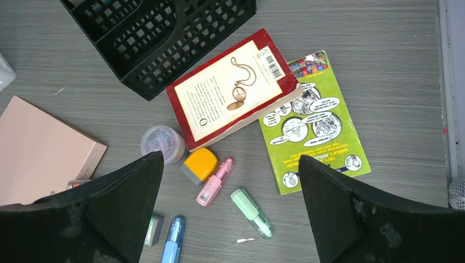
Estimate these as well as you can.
Operator: Is the organizer located at (152,35) neither left of the centre nor in the exact middle of the photo?
Robot: No
Operator: To slide the pink folder located at (50,155) toward the centre of the photo, which side of it should I push, left or right?
Robot: Left
Operator: Coming at the pink folder located at (50,155) from the side nearest the gripper: is that from the right or left in the image?
Robot: Right
Operator: For someone behind the camera facing the same way, is the organizer located at (152,35) on their left-hand side?
Robot: Yes
